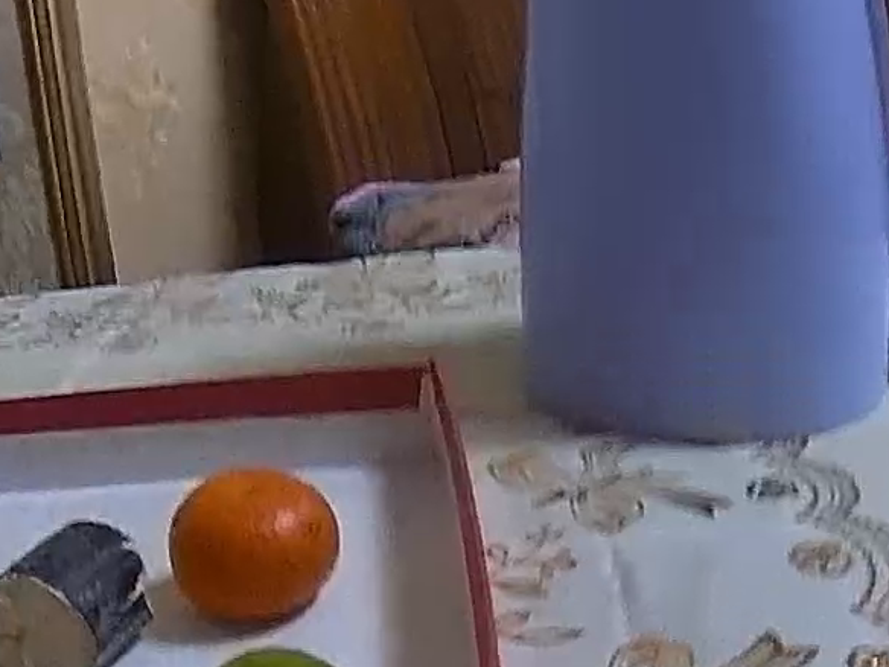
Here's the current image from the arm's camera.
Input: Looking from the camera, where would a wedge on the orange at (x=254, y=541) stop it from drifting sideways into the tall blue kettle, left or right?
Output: right
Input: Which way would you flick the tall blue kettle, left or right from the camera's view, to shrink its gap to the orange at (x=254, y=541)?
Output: left
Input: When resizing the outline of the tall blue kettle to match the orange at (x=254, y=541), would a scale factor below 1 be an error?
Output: no
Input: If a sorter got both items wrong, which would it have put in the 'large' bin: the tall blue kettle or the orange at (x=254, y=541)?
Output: the orange
